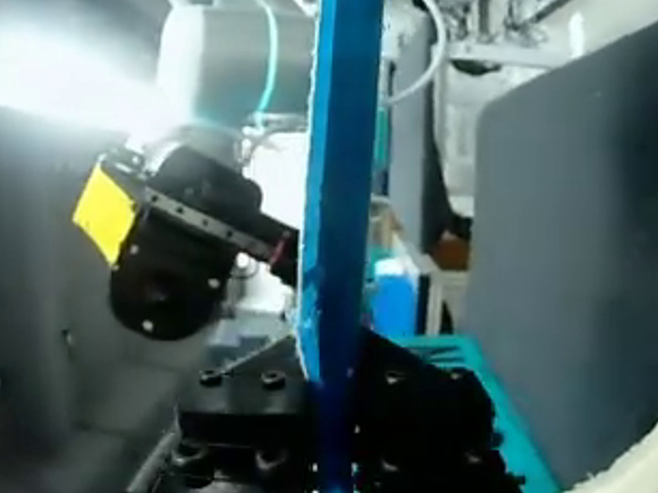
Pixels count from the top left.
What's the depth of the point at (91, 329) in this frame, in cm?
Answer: 369.4 centimeters from the camera.
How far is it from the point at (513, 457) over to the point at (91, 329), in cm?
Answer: Approximately 409.3 centimeters.
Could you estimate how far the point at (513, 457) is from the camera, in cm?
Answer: 37.5 centimeters, roughly.
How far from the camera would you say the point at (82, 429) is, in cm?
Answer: Depth: 358.6 centimeters.
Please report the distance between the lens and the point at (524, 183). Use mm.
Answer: Somewhere near 471 millimeters.
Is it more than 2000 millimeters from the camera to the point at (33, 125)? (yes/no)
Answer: Yes.
